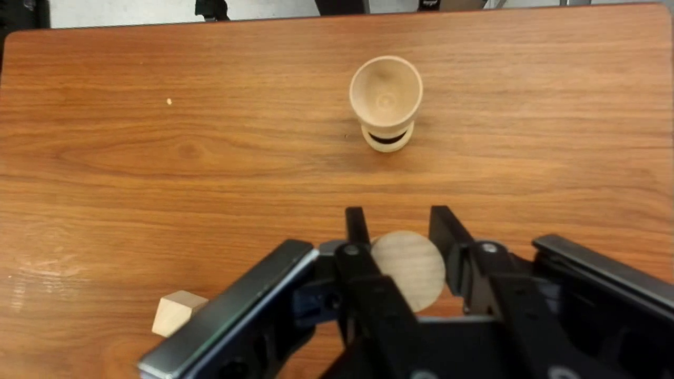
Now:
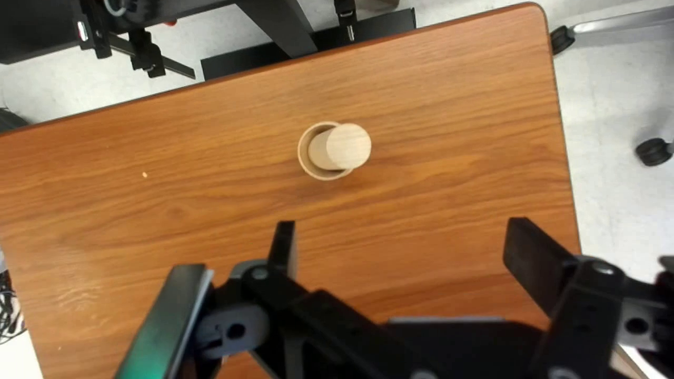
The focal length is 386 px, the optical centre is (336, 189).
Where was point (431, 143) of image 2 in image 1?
[504, 137]
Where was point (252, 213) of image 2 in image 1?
[272, 171]
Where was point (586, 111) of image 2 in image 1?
hidden
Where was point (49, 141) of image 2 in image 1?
[84, 45]
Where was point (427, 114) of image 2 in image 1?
[506, 101]
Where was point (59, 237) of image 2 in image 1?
[57, 149]
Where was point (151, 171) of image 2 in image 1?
[177, 99]
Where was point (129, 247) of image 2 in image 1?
[126, 178]
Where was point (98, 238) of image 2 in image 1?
[96, 159]
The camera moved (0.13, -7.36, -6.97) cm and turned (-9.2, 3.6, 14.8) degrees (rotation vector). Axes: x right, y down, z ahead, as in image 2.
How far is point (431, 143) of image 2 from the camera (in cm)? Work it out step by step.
Same point in image 1: (504, 137)
Lens distortion: small
With the camera's turn undone = (504, 137) rotated by (9.2, -3.6, -14.8) degrees = (456, 35)
Parallax in y = 35 - 143 = -108 px
Pixels from centre = 35 - 189 = -154 px
Depth = (focal length · move down - pixels from centre · move ahead) / parallax = (386 · (-7.36) - (-154) · (-6.97)) / (-108) = (-2840.96 - 1073.38) / (-108) = -3914.34 / (-108) = 36.2 cm
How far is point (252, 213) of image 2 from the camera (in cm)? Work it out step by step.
Same point in image 1: (272, 171)
Lens distortion: small
With the camera's turn undone = (272, 171) rotated by (9.2, -3.6, -14.8) degrees = (235, 129)
Parallax in y = 129 - 213 = -84 px
Pixels from centre = 129 - 189 = -60 px
Depth = (focal length · move down - pixels from centre · move ahead) / parallax = (386 · (-7.36) - (-60) · (-6.97)) / (-84) = (-2840.96 - 418.2) / (-84) = -3259.16 / (-84) = 38.8 cm
